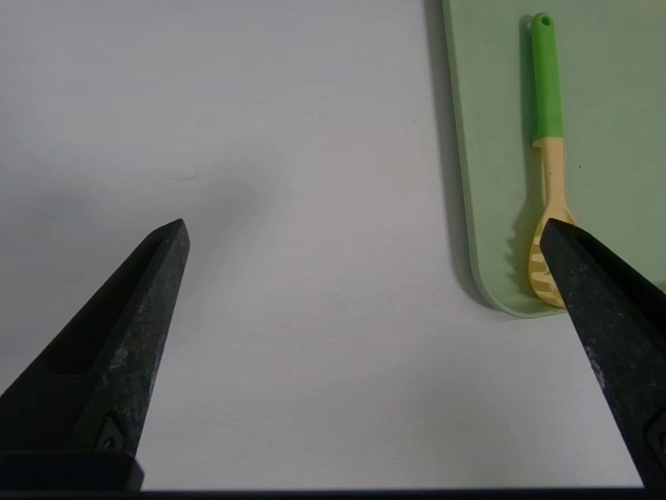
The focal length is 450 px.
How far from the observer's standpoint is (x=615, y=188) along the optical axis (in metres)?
0.287

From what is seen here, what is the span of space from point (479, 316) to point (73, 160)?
0.231m

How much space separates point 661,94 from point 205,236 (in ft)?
1.013

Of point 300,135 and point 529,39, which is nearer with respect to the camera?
point 300,135

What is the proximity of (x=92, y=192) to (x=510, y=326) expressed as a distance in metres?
0.240

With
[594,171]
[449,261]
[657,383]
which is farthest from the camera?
[594,171]

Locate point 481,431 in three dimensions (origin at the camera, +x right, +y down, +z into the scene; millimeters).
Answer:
(86, 106, 261)

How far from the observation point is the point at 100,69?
216 mm

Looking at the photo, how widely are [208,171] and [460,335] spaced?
0.167 m

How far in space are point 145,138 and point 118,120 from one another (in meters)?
0.015

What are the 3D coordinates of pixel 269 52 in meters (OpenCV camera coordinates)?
(-0.034, -0.105, 0.236)

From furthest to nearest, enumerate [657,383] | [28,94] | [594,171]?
1. [594,171]
2. [28,94]
3. [657,383]

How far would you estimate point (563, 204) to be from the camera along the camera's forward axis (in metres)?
0.261

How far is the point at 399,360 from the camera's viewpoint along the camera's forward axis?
0.820 ft

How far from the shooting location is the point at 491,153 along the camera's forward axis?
26.5cm

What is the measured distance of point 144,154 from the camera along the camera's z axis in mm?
220

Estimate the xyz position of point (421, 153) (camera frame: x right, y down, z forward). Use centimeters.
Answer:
(5.0, -5.5, 25.6)

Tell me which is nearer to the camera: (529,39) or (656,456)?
(656,456)

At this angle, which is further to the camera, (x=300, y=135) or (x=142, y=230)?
(x=300, y=135)

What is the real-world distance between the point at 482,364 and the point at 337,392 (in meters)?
0.088

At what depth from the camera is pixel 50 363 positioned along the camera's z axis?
2.90 inches

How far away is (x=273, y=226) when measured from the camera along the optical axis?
9.24 inches

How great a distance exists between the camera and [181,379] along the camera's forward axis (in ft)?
0.726
